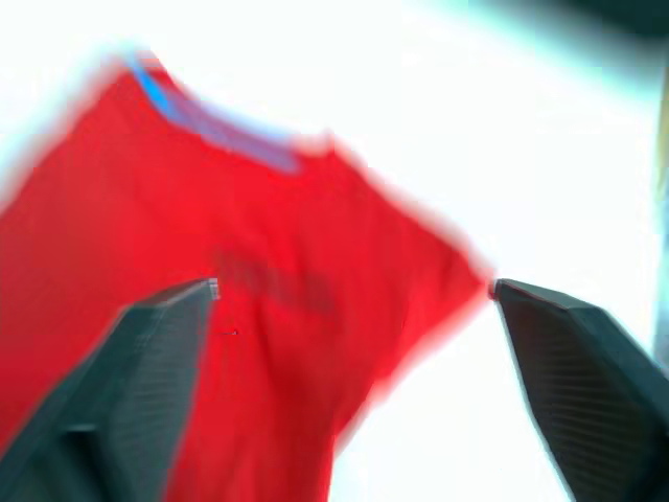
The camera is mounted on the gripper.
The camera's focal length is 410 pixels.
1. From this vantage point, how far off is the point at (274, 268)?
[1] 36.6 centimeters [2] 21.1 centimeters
2
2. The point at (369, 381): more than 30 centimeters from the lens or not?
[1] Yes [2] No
2
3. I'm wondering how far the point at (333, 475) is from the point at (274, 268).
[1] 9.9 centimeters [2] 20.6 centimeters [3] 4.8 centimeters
1
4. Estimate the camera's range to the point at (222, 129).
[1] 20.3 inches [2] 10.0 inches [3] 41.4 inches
2
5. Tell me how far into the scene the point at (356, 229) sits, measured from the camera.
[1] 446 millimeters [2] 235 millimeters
2
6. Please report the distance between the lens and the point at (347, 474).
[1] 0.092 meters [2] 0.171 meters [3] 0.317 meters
2
